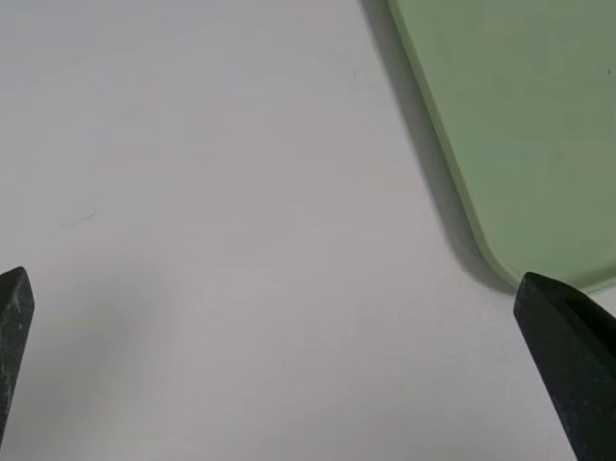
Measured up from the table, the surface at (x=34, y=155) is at 0.0 cm.
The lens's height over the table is 25.8 cm.
